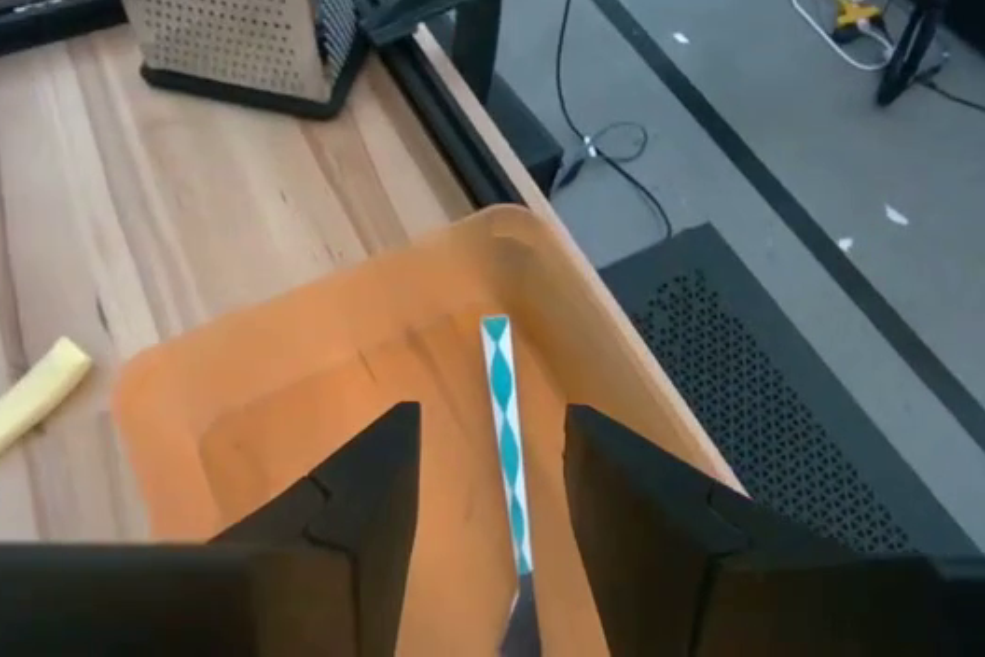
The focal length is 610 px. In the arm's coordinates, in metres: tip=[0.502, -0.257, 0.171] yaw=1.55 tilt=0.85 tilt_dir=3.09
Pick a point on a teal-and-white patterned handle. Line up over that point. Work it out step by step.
Teal-and-white patterned handle: at (504, 413)
Spot straight below the gripper: (452, 557)
Offset right in the picture: about 0.024 m
Offset up in the picture: about 0.062 m
Picture right, in the arm's axes = (cos(yaw), sin(yaw)) = (cos(1.55), sin(1.55)) = (0.021, 1.000)
Picture up, in the arm's axes = (-sin(yaw), cos(yaw)) = (-1.000, 0.021)
Move = offset right * picture right + offset up * picture up = 0.024 * (0.021, 1.000) + 0.062 * (-1.000, 0.021) = (-0.061, 0.025) m
Target = tip + move = (0.502, -0.257) + (-0.061, 0.025) = (0.441, -0.232) m
Distance to move = sqrt((-0.061)^2 + 0.025^2) = 0.066 m
Lined up to begin with (within 0.02 m)? 0.066 >= 0.02, so no
